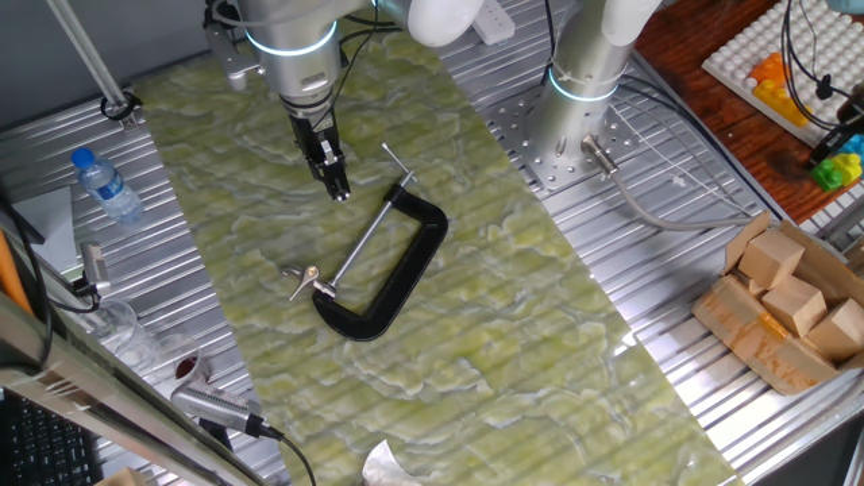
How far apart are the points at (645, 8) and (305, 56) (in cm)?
53.3
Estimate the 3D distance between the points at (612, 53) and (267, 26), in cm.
57.8
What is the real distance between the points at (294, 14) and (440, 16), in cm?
14.9
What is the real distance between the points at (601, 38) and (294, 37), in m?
0.517
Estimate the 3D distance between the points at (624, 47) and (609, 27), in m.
0.069
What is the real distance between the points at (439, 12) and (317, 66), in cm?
16.7
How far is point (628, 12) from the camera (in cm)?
90.7
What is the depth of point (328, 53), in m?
0.711
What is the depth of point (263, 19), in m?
0.638
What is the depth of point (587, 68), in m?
1.021
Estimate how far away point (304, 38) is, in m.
0.666
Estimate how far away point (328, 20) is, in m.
0.678
